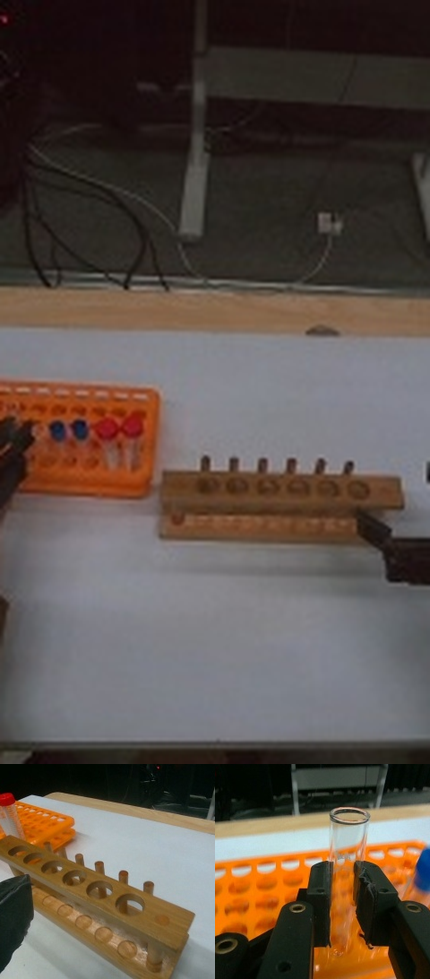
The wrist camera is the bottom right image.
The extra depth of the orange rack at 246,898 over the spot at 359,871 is 7.1 centimeters.
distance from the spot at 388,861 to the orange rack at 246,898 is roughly 13.7 centimeters
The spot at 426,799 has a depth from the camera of 211.7 centimeters.
